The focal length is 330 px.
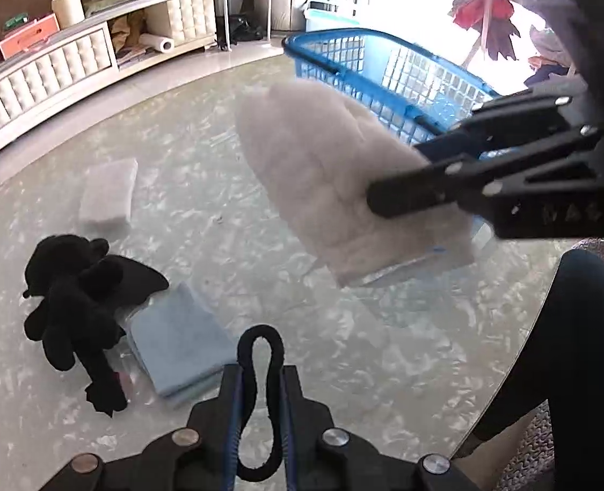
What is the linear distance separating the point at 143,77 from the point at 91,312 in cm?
153.4

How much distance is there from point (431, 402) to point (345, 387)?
74 mm

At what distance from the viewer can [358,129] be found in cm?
15.2

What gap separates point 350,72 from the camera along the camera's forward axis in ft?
0.807

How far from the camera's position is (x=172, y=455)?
60 millimetres

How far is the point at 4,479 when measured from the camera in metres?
0.128

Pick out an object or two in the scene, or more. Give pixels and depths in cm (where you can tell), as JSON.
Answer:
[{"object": "black plush toy", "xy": [82, 298], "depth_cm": 19.6}, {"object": "folded light-blue cloth", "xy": [179, 341], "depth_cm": 22.2}, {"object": "round marbled table", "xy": [361, 358], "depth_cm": 24.0}, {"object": "basket", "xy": [361, 62], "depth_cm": 37.3}, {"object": "thin black hair tie", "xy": [260, 358]}]

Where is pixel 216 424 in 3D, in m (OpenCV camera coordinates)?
(-0.022, 0.048, 0.078)

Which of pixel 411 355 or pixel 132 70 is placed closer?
pixel 411 355

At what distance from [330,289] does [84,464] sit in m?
0.234

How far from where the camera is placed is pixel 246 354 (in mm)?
115

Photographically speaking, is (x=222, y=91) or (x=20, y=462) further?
(x=222, y=91)

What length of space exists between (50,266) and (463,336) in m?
0.349

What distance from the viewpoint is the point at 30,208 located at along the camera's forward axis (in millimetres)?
293

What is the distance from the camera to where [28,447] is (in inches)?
6.03

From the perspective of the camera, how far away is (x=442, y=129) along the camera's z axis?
0.209 meters

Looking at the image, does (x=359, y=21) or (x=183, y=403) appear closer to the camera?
(x=183, y=403)

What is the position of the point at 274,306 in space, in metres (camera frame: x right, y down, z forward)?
(-0.021, 0.048, 0.258)
